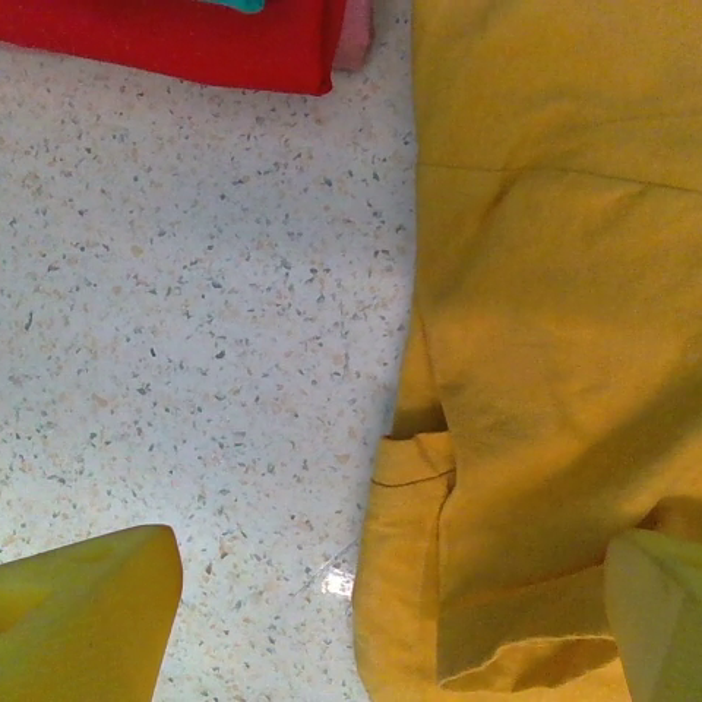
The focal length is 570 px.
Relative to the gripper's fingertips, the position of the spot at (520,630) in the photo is lower.
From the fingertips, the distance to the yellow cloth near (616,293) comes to 120 mm.
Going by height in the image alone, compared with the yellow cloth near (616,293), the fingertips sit lower.
